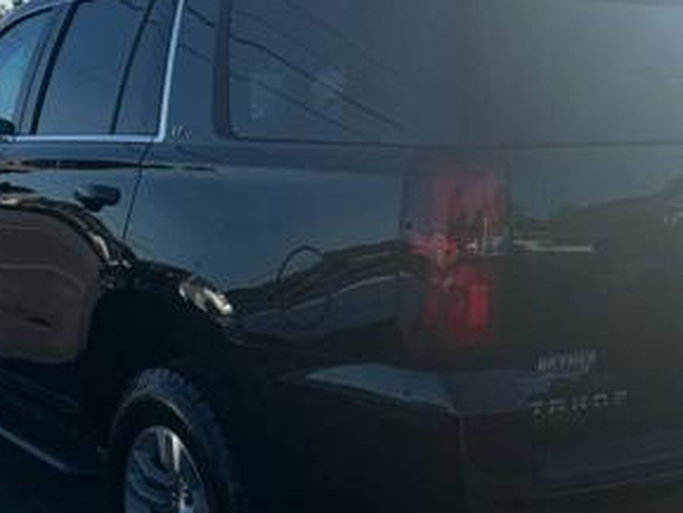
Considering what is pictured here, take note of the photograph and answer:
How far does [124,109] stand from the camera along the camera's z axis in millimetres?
3857

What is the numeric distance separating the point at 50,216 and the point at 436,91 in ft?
5.71

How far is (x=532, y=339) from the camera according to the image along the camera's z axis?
8.70 ft

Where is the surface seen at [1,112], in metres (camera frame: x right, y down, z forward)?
(-1.31, -0.56, 4.78)

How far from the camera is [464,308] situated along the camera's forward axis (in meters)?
2.59

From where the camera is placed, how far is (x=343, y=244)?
109 inches

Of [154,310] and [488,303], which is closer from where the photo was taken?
[488,303]

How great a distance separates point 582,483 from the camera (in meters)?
2.67

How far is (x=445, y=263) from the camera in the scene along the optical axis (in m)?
2.59

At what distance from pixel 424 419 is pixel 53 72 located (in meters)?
2.42

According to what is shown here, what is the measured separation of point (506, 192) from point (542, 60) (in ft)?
1.25

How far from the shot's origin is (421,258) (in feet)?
8.57

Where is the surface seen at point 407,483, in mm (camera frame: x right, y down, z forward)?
(143, 483, 2639)

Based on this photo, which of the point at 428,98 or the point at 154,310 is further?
the point at 154,310

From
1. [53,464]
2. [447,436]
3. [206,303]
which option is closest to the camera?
[447,436]

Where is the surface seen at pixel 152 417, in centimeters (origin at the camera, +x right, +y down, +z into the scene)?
(-52, 44, 343)

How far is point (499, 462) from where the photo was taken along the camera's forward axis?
2.59 m

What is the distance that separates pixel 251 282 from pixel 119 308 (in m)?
0.77

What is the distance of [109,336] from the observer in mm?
3738

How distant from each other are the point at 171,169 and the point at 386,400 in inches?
43.4

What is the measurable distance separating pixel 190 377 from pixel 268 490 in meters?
0.44

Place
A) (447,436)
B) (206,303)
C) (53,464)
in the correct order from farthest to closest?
(53,464) > (206,303) > (447,436)

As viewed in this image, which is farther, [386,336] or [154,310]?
[154,310]
